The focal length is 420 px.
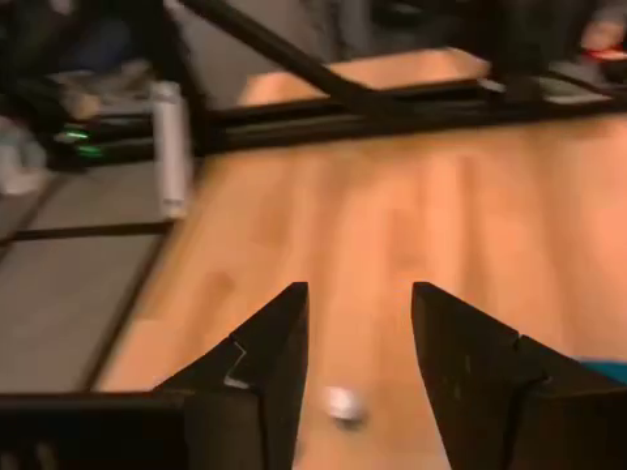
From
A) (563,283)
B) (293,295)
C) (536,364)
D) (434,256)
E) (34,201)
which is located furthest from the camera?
(34,201)

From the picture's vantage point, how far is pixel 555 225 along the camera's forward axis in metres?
0.348

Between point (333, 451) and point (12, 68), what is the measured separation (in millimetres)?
578

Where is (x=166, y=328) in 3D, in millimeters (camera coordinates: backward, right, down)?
(-389, -132, 84)

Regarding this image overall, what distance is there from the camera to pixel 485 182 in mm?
401

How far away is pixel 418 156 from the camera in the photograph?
1.484 ft

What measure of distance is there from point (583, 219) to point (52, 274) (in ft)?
6.537

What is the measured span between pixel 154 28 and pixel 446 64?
1.142ft

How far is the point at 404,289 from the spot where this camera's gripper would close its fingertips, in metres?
0.248

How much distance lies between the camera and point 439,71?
1.749ft

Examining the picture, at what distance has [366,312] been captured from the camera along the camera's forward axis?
1.128 ft

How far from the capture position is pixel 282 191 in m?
0.475

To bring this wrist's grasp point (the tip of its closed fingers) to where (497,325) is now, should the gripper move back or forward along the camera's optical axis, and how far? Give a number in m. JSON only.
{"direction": "back", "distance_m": 0.030}

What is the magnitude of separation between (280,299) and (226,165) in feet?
1.525

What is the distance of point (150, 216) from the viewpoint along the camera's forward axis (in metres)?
1.851

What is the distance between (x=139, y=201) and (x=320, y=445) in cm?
186.1

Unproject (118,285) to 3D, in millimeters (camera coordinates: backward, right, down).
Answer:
(-1545, -698, 180)

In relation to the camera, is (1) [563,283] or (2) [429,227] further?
(2) [429,227]

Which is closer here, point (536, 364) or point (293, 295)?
point (536, 364)

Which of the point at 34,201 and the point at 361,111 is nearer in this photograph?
the point at 361,111

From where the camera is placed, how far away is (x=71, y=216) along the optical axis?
2017 mm

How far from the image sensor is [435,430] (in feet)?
0.892

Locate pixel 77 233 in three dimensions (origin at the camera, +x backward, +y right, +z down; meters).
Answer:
(-1.953, -1.065, -0.009)

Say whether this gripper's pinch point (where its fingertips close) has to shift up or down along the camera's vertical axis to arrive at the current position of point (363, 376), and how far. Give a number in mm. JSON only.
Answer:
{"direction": "down", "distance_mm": 85}

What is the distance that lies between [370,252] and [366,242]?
13mm

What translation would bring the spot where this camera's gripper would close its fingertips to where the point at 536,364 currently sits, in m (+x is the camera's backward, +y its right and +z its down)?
(0.045, 0.020, 0.002)

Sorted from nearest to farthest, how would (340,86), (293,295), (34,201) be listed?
(293,295), (340,86), (34,201)
